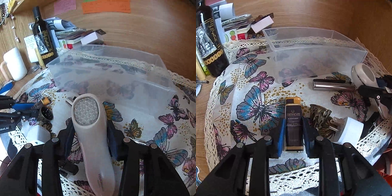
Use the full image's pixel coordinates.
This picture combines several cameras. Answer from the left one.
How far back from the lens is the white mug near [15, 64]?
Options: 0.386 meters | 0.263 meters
0.263 meters
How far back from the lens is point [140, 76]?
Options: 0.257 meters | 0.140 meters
0.257 meters
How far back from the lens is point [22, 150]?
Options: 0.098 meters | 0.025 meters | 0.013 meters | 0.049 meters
0.049 meters
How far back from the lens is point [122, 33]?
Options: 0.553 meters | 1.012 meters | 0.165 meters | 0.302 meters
0.302 meters
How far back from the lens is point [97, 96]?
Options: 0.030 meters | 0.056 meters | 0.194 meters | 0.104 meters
0.194 meters
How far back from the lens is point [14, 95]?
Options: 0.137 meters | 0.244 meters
0.244 meters
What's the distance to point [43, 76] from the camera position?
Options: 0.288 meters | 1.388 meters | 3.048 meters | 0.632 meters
0.288 meters
